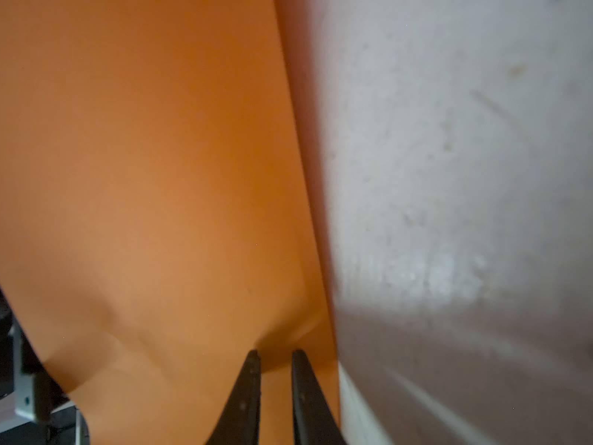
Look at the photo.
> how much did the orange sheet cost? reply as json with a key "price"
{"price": "can't tell from the photo"}
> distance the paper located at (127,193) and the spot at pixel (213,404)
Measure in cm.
Approximately 9.9cm.
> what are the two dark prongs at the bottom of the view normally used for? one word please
gripping
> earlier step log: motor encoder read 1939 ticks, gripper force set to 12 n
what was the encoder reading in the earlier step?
1939 ticks
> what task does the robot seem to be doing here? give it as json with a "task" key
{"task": "seems to be reaching for or handling an orange sheet"}
